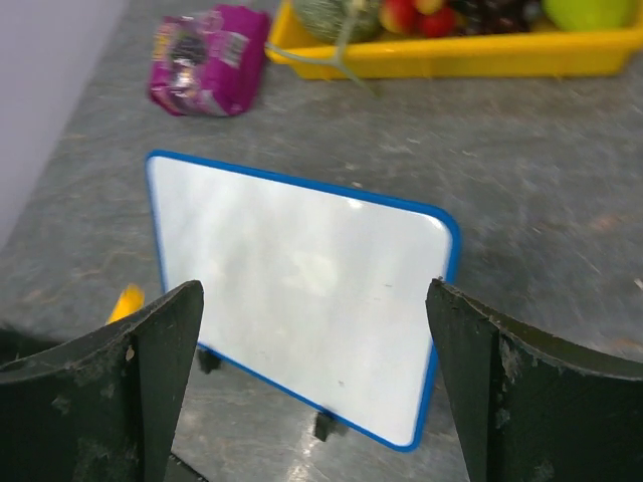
Suppose you drive the end effector forward by 20 centimetres. Would you still come up short of the board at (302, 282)? Yes or no?

no

which way to nudge the arm for the board, left or right

left

